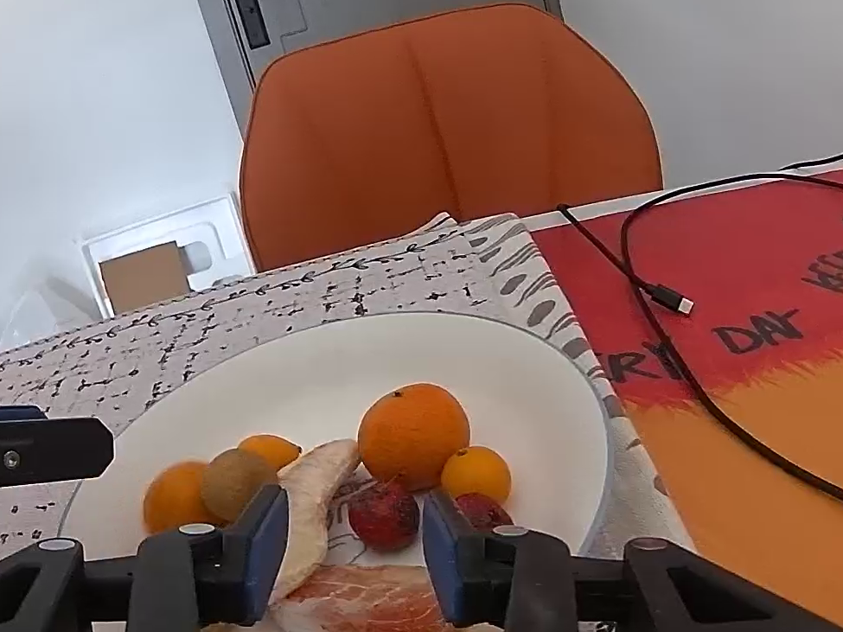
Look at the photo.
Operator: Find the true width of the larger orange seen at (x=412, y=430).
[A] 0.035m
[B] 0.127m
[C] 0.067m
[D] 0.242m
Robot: A
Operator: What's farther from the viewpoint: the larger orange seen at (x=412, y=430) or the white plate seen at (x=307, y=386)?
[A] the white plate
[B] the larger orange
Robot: A
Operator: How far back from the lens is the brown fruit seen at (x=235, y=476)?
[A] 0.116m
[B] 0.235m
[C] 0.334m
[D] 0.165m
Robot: B
